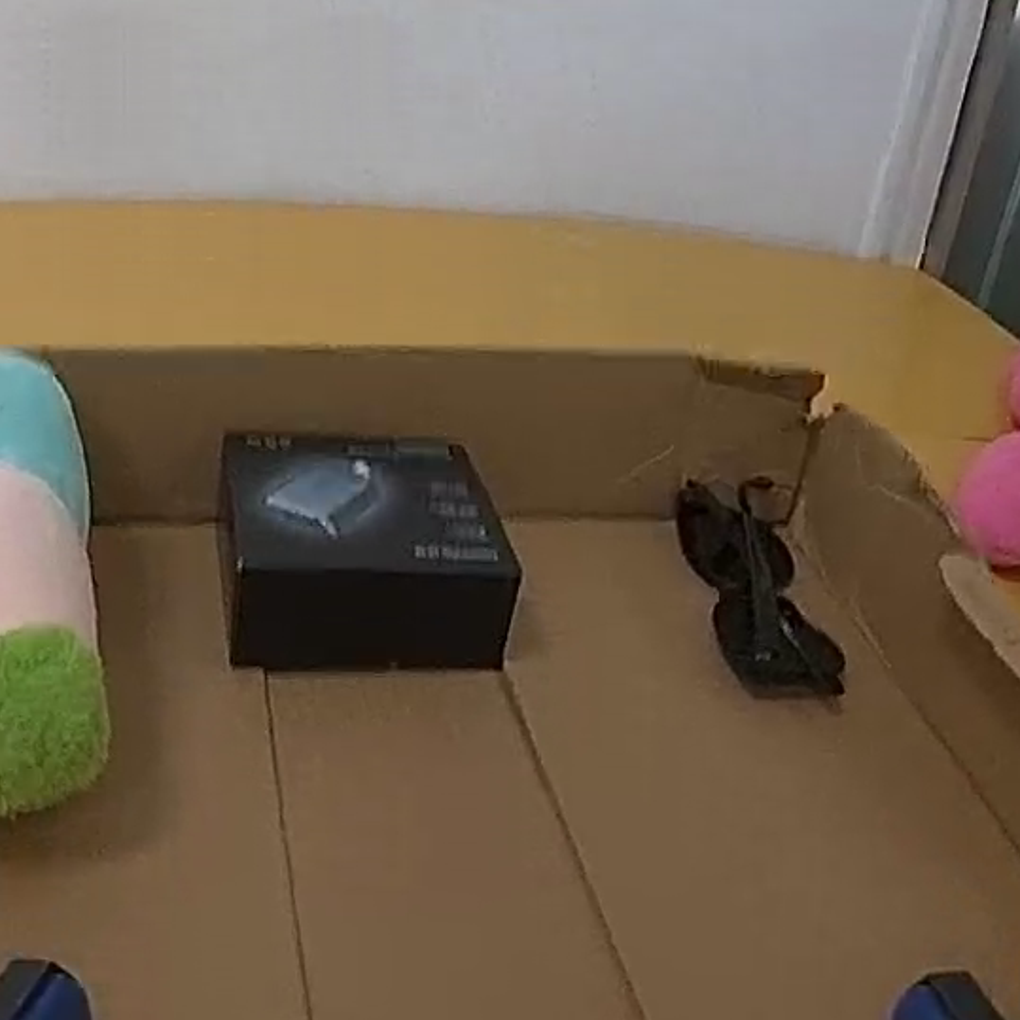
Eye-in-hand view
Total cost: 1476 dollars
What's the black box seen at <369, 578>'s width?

10.3 cm

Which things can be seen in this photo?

A black box, dark sunglasses, a multicoloured soft item, something round and pink, and a cardboard tray on a yellow surface are in view.

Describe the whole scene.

A shallow cardboard tray with a torn corner sits on a yellow surface in front of a pale wall. Inside it are a black printed box and a pair of dark sunglasses, with a soft blue, pink and green item at the left. Something round and pink is at the right edge, and two dark blue tips show at the bottom corners.

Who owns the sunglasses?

Can't tell from the photo.

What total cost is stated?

The stated total cost is 1476 dollars.

